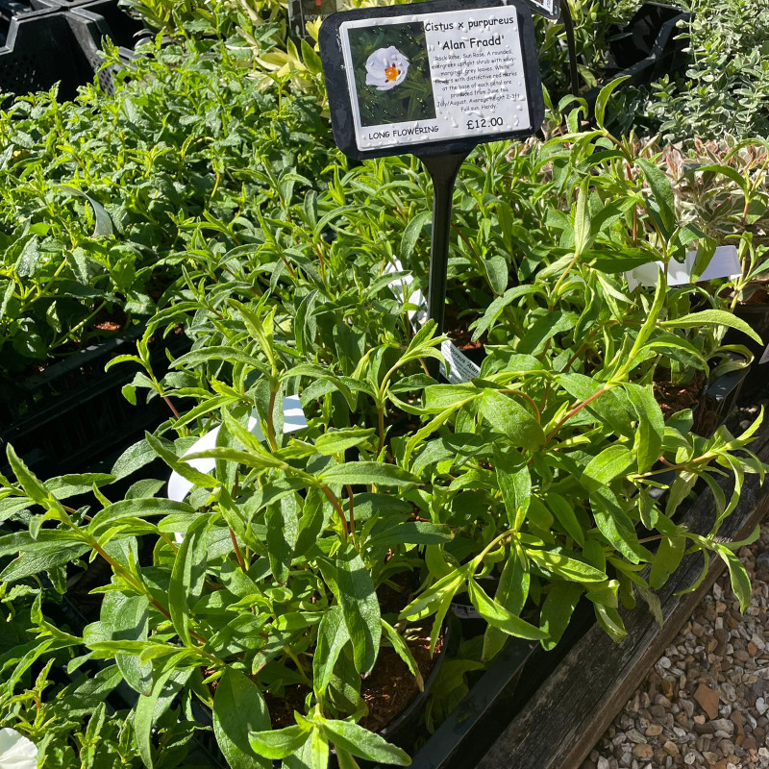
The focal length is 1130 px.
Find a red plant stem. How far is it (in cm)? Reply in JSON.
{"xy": [573, 413], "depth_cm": 63.1}
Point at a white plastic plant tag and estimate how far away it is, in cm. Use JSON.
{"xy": [210, 443], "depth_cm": 62.1}
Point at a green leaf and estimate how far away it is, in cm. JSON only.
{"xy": [187, 577], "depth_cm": 54.3}
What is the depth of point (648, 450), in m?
0.590
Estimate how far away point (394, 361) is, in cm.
76.7
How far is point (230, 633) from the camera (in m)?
0.581
